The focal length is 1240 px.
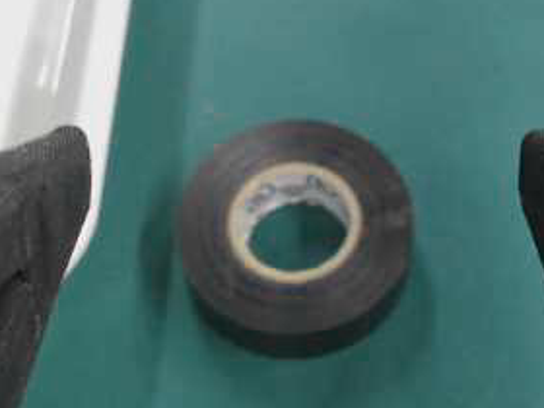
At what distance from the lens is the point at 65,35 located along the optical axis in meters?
0.401

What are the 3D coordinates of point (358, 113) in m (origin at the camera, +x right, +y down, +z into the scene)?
(0.027, -0.028, 0.384)

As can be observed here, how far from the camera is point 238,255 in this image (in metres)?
0.344

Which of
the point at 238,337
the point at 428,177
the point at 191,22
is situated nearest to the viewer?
the point at 238,337

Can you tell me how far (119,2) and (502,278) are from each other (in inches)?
5.40

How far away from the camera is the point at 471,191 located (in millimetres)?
370

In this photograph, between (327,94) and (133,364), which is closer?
(133,364)

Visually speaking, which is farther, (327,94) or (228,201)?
(327,94)

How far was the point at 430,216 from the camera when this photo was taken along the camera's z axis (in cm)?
36.7

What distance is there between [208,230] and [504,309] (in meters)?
0.086

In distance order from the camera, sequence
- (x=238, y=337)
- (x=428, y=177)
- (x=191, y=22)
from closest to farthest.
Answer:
(x=238, y=337) < (x=428, y=177) < (x=191, y=22)

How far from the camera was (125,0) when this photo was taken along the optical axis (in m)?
0.362

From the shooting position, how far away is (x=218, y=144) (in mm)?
381

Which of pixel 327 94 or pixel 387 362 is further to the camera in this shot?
pixel 327 94

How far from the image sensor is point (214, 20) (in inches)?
15.87

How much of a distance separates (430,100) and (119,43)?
0.099 metres

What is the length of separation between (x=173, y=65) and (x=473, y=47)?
0.316ft

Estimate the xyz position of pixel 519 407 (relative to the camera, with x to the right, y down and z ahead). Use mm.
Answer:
(67, 55, 339)

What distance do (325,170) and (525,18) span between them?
95 mm

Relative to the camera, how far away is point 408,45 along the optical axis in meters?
0.395

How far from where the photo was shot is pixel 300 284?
0.338 meters

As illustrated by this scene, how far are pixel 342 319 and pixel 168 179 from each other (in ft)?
0.251

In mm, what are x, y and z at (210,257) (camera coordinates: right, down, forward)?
(-17, 15, 343)
